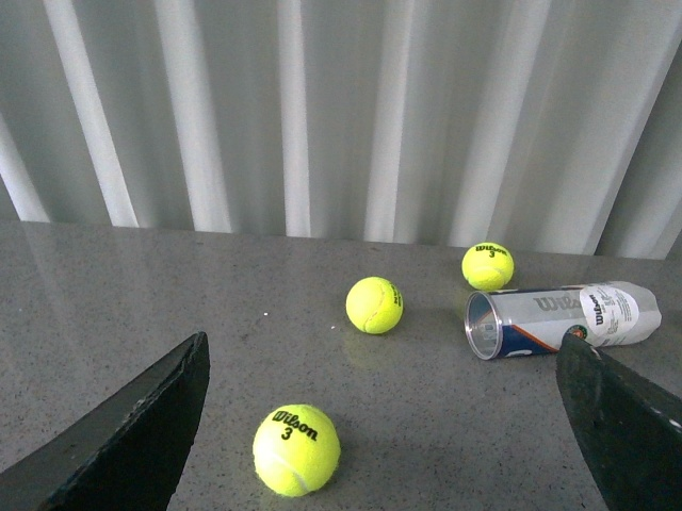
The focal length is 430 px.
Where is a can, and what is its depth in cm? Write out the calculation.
Position in the image: (559, 320)
Edges: (465, 327), (657, 308)
Size in the image = sqrt((657 - 465)**2 + (327 - 308)**2) = 193 px
Real size ~ 21.1 cm
Distance from the camera = focal length * real size / size in the image = 430 * 21.1 / 193 = 47.0 cm
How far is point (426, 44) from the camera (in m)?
0.540
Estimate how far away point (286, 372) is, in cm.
45.0
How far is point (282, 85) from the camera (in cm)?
57.4
